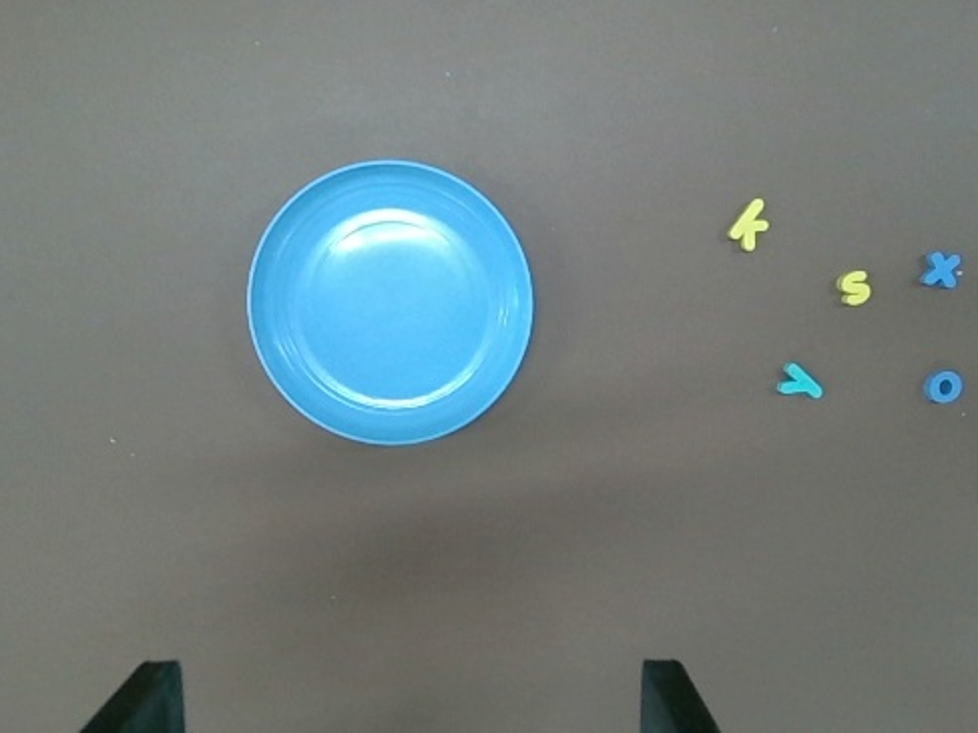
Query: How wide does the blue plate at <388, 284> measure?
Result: Approximately 19.6 cm.
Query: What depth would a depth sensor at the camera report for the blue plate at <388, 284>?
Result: It's roughly 55.7 cm from the lens.
